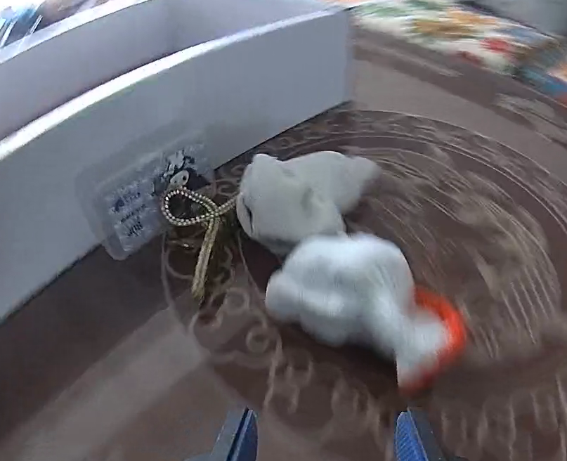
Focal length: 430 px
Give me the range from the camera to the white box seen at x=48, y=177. 24.3 cm.
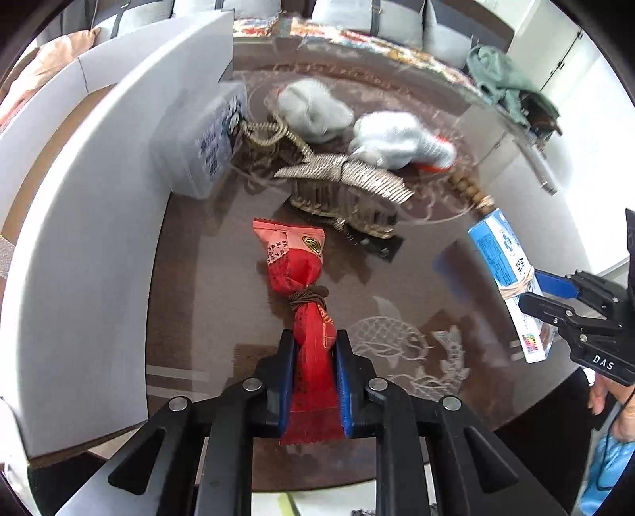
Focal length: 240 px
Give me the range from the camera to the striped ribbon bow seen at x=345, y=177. 13.2 cm.
